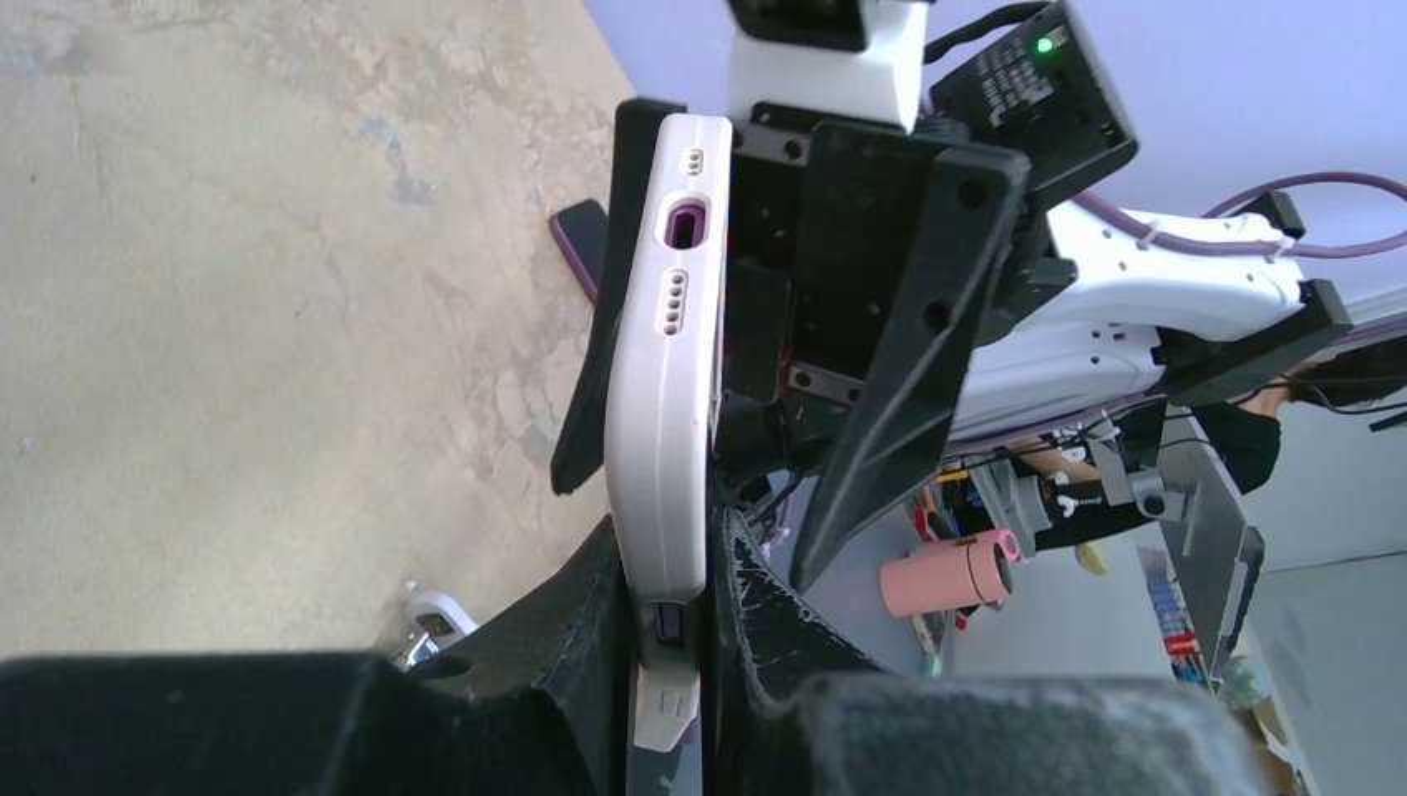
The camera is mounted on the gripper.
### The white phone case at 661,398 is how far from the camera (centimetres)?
The white phone case at 661,398 sits about 8.2 cm away.

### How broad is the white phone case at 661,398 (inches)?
0.5 in or so.

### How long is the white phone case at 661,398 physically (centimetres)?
Around 10.7 cm long.

